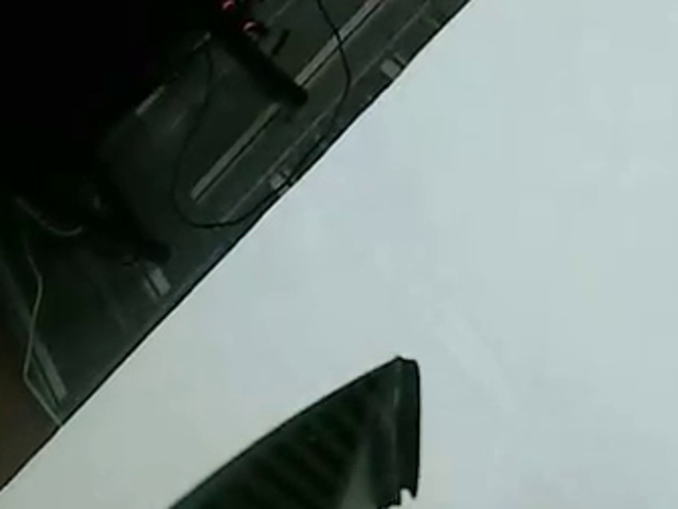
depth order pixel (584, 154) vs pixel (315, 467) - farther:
pixel (584, 154)
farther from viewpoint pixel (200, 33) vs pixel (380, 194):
pixel (200, 33)
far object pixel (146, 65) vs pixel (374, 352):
pixel (146, 65)
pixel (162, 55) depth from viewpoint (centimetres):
164
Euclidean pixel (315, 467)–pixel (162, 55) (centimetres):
160
